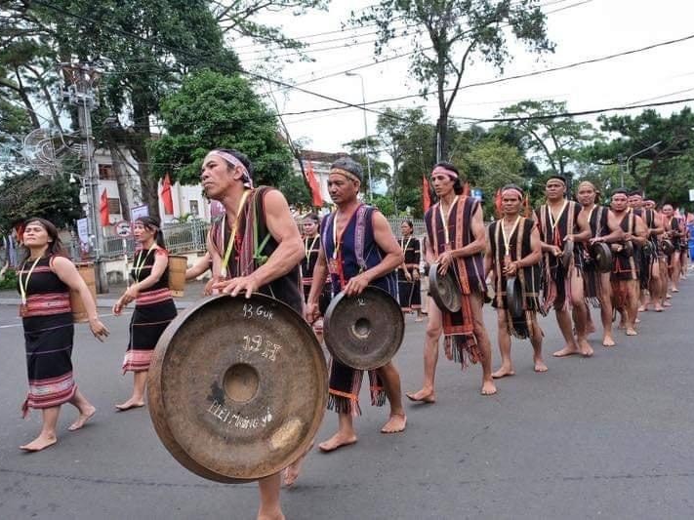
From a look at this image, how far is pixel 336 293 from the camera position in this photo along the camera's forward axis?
4397 millimetres

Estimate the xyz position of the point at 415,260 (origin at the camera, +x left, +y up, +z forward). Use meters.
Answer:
(-1.23, -0.02, 10.99)

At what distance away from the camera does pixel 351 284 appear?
3.81m

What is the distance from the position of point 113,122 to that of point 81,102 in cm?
379

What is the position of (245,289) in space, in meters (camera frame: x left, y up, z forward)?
(0.42, -0.12, 2.54)

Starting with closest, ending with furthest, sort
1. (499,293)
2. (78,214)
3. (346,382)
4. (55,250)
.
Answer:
(346,382), (55,250), (499,293), (78,214)

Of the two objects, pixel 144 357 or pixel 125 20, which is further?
pixel 125 20

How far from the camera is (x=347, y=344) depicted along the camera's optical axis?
3.94 meters

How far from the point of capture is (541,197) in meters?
47.3

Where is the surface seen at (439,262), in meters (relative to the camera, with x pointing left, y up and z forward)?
(-0.74, -0.02, 4.86)

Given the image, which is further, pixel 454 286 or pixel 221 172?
pixel 454 286

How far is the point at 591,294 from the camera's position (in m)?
7.20

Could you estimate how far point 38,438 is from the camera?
4.68 m

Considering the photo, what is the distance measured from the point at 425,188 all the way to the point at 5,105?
70.8ft

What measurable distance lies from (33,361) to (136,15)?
20881 millimetres

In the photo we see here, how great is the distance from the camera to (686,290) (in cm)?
1279

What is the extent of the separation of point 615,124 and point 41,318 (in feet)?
162

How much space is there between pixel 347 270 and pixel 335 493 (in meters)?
1.46

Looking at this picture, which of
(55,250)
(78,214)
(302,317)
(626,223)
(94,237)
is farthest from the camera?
(78,214)

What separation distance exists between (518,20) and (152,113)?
14.9 m

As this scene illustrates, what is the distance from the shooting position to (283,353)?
2.61 meters

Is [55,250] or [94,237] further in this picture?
[94,237]

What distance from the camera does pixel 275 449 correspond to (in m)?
2.51
